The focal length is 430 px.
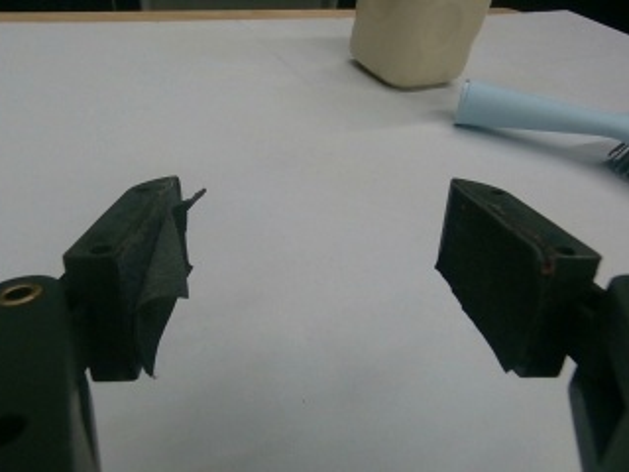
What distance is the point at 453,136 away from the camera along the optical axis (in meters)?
0.30

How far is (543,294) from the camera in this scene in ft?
0.26

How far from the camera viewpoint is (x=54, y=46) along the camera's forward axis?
32.4 centimetres

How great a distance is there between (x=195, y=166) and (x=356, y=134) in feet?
0.37

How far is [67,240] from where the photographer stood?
0.18m

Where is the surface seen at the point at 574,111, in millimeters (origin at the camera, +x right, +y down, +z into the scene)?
(172, -83, 289)

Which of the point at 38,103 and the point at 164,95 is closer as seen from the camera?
the point at 38,103

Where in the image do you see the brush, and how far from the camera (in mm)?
(604, 126), 285 mm

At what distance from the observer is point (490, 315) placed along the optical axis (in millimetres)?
94

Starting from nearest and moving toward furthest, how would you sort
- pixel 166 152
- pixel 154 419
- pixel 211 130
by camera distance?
pixel 154 419 → pixel 166 152 → pixel 211 130

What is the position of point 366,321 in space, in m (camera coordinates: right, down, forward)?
(0.021, 0.034, 0.172)

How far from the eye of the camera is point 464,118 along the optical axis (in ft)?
1.01

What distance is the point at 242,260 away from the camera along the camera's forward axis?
185 mm

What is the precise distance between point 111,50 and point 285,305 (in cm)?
28.5

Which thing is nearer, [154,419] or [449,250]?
[449,250]

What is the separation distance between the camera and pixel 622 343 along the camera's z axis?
0.07 metres

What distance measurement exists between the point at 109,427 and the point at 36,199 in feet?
0.40

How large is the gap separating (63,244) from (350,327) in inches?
4.92
